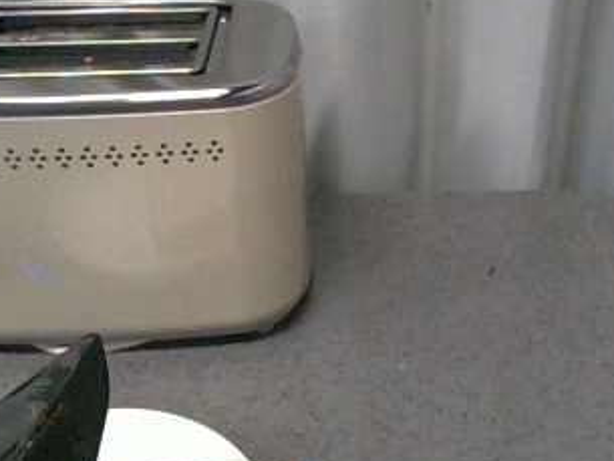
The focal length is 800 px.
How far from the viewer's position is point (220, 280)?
0.487m

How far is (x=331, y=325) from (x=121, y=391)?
13.8cm

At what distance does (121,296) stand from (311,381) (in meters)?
0.125

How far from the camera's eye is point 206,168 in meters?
0.442

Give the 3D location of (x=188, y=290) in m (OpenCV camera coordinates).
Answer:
(-0.071, 0.036, 0.490)

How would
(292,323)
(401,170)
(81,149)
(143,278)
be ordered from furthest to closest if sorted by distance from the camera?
(401,170) → (292,323) → (143,278) → (81,149)

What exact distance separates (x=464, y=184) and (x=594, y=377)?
261mm

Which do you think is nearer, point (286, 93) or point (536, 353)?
point (286, 93)

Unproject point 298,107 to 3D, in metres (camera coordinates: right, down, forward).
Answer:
(-0.004, -0.071, 0.463)

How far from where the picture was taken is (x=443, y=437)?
45.3 centimetres

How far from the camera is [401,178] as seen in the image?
28.11 inches

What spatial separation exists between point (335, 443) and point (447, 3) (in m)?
0.359

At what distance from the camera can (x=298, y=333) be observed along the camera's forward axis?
20.86 inches

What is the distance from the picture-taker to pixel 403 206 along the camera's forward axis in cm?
65.7

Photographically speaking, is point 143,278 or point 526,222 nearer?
point 143,278

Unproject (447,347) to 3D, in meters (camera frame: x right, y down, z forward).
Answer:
(0.090, 0.074, 0.513)

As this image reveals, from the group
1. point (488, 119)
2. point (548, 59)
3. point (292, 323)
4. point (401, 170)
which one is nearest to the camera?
point (292, 323)

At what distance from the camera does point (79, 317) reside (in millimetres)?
501

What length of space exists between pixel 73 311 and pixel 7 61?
0.152 metres

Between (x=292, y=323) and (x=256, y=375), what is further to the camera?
(x=292, y=323)

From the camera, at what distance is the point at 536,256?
1.940ft

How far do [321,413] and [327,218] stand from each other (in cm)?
20.7

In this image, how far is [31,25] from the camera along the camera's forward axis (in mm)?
521
